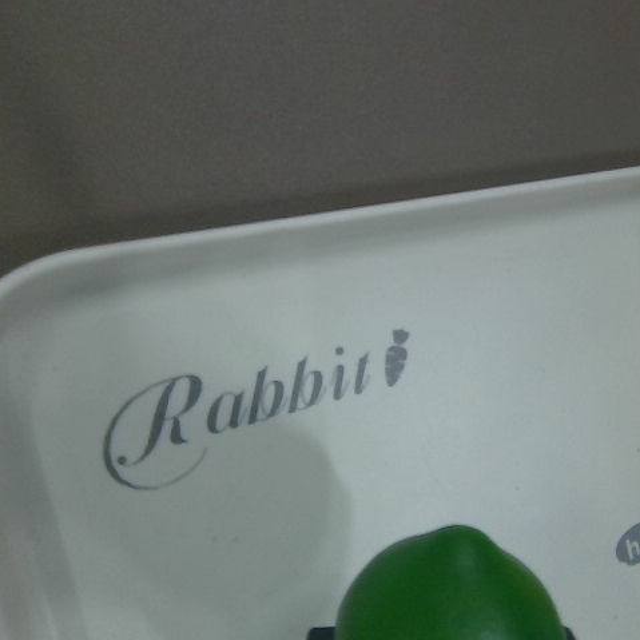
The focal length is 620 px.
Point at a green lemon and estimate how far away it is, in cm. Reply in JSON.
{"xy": [444, 583], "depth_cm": 11.5}
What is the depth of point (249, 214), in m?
0.165
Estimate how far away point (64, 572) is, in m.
0.151
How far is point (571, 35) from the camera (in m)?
0.207
